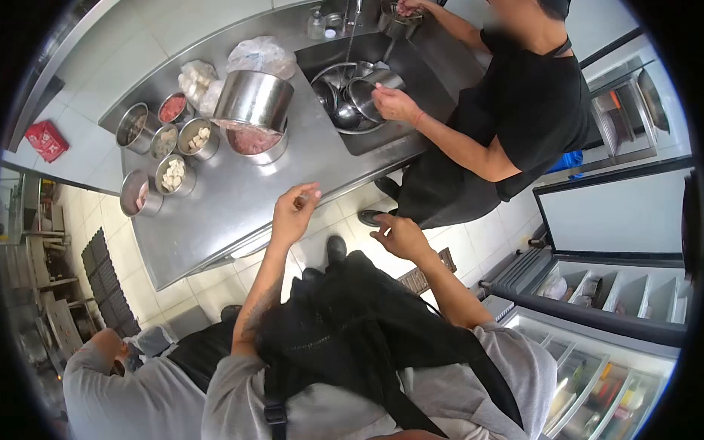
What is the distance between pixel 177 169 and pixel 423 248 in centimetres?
72.2

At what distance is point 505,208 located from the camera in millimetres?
1693

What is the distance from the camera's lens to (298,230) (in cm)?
40.9

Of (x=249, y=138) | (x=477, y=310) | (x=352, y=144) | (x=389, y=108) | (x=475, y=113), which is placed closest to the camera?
(x=477, y=310)

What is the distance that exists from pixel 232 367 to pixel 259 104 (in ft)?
1.678

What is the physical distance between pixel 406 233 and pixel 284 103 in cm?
39.5

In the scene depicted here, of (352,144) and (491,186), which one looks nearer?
(491,186)

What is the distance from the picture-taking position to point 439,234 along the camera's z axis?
1565mm

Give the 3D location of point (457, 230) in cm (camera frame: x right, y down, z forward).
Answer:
(78.4, 7.4, 159.1)

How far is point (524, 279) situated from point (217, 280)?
212.8 cm

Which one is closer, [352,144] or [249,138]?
[249,138]

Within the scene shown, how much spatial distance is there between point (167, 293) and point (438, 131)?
6.609 feet

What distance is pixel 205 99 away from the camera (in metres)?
0.544

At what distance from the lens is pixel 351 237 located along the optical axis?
4.888 ft

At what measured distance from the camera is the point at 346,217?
4.905ft

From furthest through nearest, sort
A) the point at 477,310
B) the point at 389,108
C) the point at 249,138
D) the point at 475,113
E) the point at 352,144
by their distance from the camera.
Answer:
the point at 352,144 > the point at 249,138 > the point at 389,108 > the point at 475,113 > the point at 477,310

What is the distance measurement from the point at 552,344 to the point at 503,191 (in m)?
1.165

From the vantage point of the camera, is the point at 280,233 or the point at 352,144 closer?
the point at 280,233

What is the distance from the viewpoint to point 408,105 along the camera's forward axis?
507 millimetres

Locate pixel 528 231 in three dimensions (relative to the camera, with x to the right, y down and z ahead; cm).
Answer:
(174.6, 9.7, 179.3)

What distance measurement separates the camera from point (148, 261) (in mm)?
569

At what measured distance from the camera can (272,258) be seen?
39.8 centimetres

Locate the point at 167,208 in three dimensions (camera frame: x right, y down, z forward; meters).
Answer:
(-0.646, -0.046, 0.619)
